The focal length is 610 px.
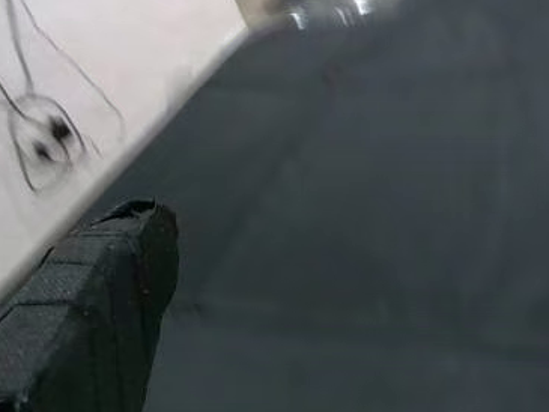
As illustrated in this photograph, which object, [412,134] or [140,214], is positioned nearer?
[140,214]

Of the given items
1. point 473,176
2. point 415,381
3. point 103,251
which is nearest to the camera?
point 103,251

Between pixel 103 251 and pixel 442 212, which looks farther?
pixel 442 212

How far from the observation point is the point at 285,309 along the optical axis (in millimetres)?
286

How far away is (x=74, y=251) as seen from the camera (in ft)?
0.28

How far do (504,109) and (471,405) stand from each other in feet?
0.61

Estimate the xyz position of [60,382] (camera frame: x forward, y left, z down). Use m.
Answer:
(0.068, 0.022, 0.018)

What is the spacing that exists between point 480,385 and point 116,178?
29.6 cm

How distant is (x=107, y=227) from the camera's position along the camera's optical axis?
0.09 meters

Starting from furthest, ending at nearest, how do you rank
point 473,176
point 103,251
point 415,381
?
point 473,176
point 415,381
point 103,251

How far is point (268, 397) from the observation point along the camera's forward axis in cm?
25.3

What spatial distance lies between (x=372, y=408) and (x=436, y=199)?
116 mm

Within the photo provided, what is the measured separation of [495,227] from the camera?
0.907ft

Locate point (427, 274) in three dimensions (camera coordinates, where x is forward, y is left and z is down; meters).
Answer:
(0.271, -0.069, 0.031)

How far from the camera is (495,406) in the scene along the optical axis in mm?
215

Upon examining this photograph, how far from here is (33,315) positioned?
72 millimetres

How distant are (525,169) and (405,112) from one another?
96 mm

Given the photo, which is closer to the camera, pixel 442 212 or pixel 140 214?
pixel 140 214

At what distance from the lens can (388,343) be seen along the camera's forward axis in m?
0.25

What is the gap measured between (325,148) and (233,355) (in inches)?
5.84

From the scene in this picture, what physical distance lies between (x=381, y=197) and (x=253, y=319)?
9.3cm

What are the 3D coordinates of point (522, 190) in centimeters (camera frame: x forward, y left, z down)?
(28.8, -12.1, -0.7)

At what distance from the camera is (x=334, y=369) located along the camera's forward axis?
252 mm
